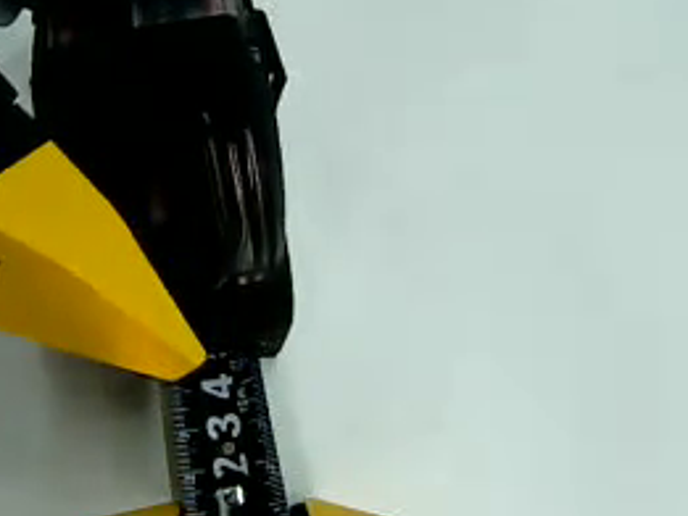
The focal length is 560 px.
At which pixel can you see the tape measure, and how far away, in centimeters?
[177,151], 10.3 centimeters

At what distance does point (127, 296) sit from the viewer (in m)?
0.093

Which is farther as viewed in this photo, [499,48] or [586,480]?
[499,48]

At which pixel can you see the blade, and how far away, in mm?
(225, 451), 108 mm

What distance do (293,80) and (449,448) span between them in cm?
12.6

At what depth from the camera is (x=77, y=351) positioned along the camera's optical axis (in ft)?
0.308

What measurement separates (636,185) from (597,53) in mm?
63

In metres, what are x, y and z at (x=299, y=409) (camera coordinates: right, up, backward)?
(-0.011, -0.039, -0.138)

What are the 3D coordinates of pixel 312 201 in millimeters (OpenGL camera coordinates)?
(-9, 17, -163)

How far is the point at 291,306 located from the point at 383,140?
0.076 metres

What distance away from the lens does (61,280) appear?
0.277 ft

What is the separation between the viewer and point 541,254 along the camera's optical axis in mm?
163

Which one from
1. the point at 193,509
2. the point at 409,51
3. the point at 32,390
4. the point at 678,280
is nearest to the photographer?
the point at 193,509

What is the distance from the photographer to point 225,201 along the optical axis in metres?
0.106

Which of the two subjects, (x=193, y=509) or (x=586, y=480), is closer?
(x=193, y=509)

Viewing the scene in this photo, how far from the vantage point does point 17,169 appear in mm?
81

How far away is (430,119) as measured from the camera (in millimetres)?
180

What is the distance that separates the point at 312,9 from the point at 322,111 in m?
0.052

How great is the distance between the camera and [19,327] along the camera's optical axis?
8.8 centimetres
